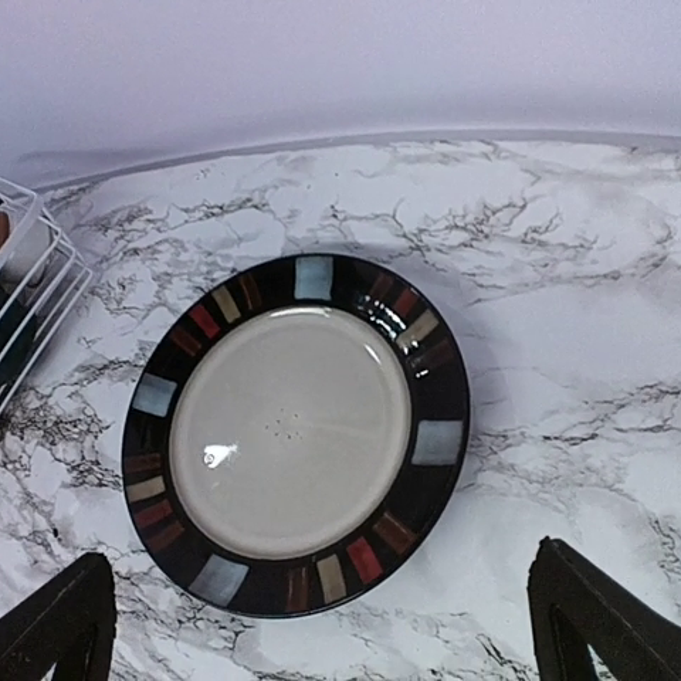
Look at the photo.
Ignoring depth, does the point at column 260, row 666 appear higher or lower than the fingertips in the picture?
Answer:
In the picture, the point at column 260, row 666 appears lower than the fingertips.
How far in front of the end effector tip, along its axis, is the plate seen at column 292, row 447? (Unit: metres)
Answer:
Ignoring sideways offset, the plate seen at column 292, row 447 is ahead of the fingertips along the approach axis by 0.160 metres.
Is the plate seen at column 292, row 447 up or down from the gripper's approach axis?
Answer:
To aim directly at the plate seen at column 292, row 447, the end effector must shift, in its own frame, down.
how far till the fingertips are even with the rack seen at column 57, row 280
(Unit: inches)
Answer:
The approach-axis offset between the TCP and the rack seen at column 57, row 280 is 12.2 inches.
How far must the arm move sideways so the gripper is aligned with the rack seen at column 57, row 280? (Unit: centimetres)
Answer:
Lining my fingers up with the rack seen at column 57, row 280 takes a sideways move of 23.0 centimetres to the left.
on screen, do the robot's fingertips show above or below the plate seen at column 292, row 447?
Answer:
The robot's fingertips appear below the plate seen at column 292, row 447 in the shot.
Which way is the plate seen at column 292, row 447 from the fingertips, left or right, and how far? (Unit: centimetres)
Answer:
The sideways correction needed to align the end effector with the plate seen at column 292, row 447 is 1.5 centimetres to the left.
